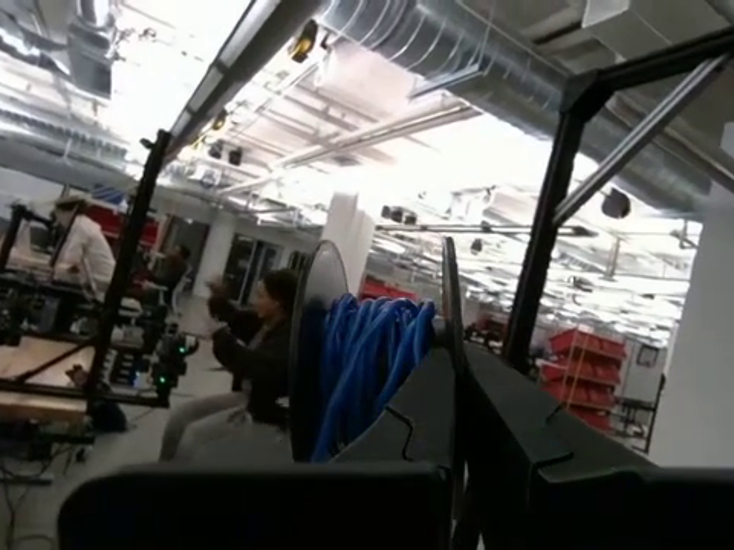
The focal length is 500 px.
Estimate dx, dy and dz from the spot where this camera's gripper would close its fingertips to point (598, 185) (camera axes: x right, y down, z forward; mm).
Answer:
(317, -149, 584)

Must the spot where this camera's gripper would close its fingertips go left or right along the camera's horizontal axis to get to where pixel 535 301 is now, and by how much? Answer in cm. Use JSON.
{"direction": "right", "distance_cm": 23.9}

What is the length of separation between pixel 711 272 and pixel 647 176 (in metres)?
0.80

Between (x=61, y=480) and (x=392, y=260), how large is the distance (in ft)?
13.23

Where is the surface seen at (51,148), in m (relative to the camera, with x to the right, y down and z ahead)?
(-3.274, -1.311, 5.386)

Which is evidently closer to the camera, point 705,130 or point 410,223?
point 705,130

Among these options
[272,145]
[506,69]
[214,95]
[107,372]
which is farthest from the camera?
[272,145]

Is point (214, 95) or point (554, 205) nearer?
point (554, 205)

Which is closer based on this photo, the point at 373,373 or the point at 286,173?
the point at 373,373

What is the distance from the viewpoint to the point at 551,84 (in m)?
2.94

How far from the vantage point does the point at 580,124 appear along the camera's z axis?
74.0cm

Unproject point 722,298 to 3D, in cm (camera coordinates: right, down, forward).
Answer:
(238.3, 16.0, 311.8)

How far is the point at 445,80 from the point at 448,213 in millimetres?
3061

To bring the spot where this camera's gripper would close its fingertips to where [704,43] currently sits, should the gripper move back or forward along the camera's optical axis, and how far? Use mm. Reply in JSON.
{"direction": "forward", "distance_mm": 455}

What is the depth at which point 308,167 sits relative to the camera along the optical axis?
229.95 inches

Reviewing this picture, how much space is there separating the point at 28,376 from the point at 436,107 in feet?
10.18

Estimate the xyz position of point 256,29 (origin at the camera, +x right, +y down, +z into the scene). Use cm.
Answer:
(-45.5, -101.6, 209.0)

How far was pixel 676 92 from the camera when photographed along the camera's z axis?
60.9 cm

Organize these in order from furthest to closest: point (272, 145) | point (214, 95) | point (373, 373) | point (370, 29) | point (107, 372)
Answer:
point (272, 145) → point (214, 95) → point (370, 29) → point (107, 372) → point (373, 373)

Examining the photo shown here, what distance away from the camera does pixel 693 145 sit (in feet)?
9.19

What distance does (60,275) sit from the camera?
121.71 inches

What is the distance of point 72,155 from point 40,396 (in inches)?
176.99

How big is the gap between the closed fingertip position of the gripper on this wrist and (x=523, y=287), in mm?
669

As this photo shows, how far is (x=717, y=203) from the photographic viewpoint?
328.5cm

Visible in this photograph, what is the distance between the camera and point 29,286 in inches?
103.91

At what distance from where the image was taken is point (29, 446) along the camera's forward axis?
269.4 centimetres

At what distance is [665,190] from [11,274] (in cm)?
415.2
